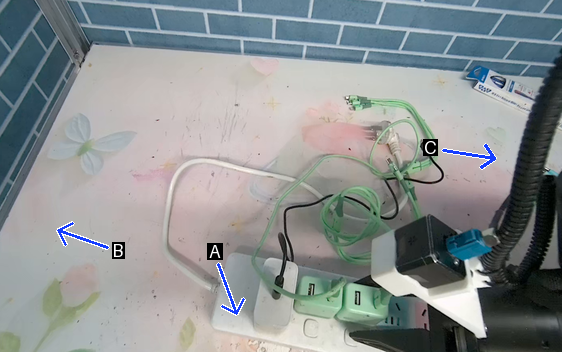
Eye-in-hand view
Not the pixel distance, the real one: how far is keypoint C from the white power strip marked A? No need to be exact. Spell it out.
forty-six centimetres

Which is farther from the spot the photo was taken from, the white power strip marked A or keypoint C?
keypoint C

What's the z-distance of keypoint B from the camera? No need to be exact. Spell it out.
thirty-four centimetres

